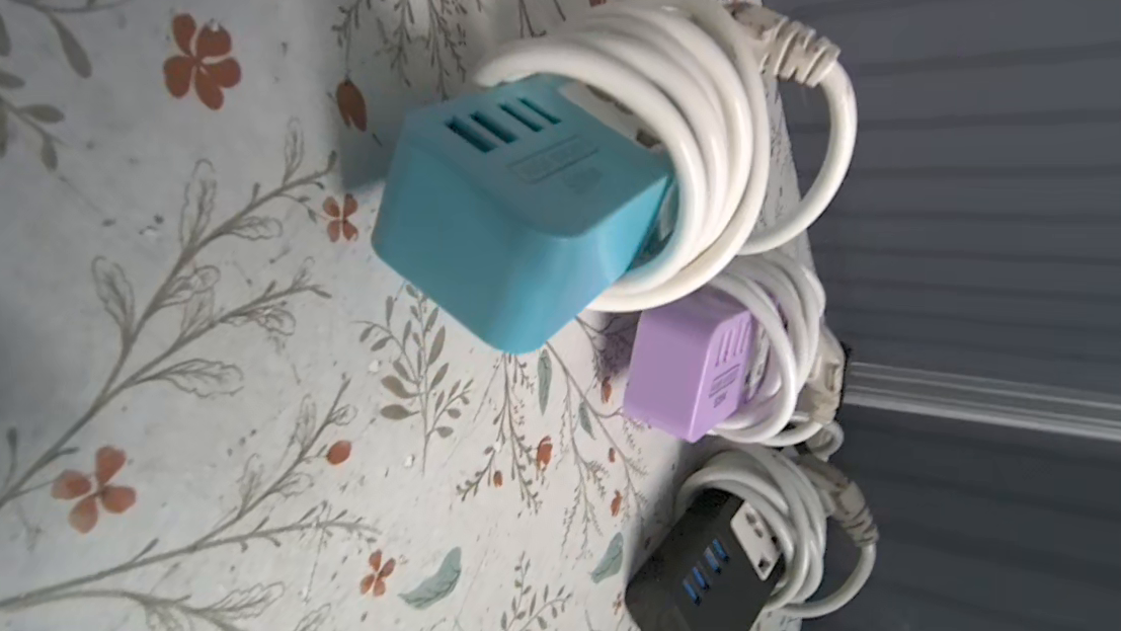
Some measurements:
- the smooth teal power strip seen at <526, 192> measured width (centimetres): 5.8
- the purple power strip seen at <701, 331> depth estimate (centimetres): 25.5
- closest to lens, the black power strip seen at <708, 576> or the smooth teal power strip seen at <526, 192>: smooth teal power strip
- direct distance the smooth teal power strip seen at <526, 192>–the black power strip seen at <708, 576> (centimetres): 24.7
